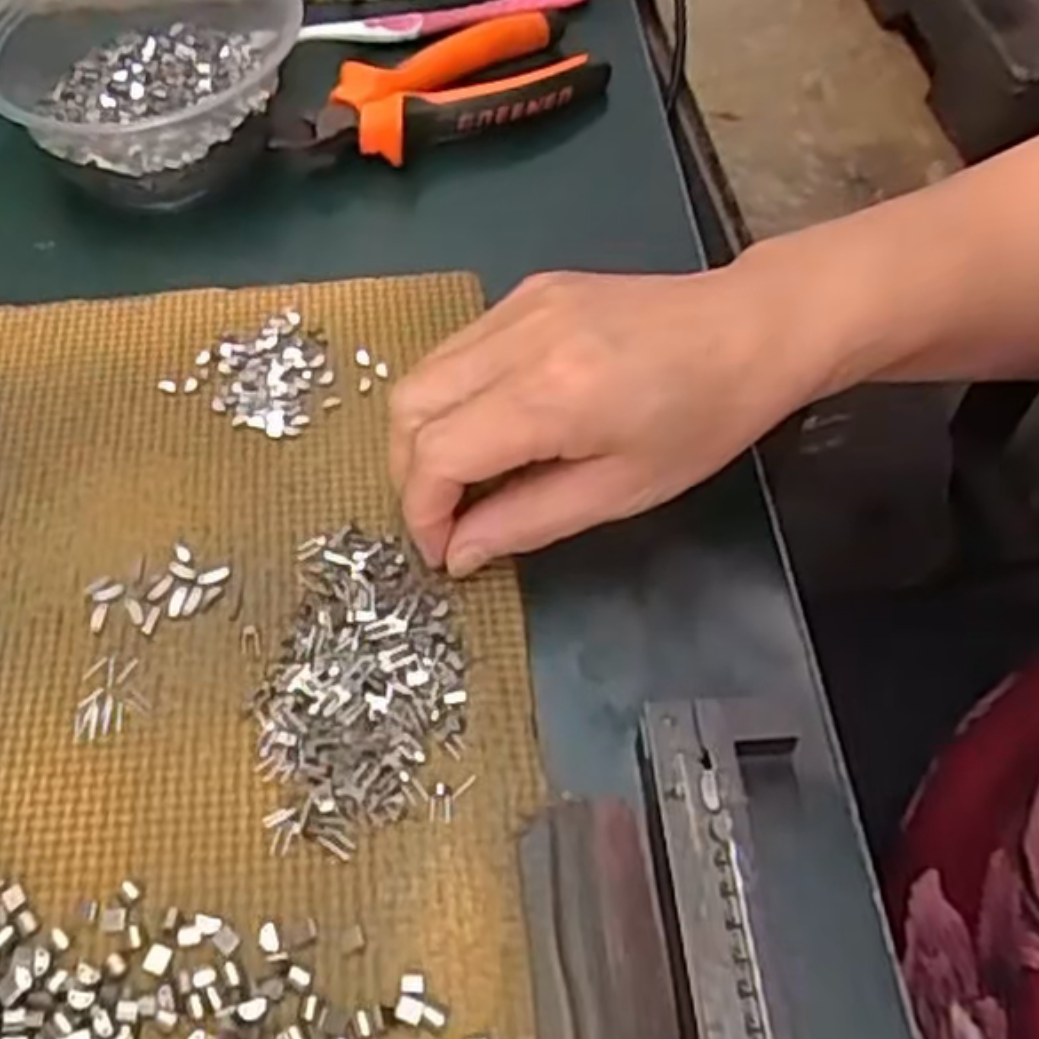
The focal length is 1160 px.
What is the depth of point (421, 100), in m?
0.507
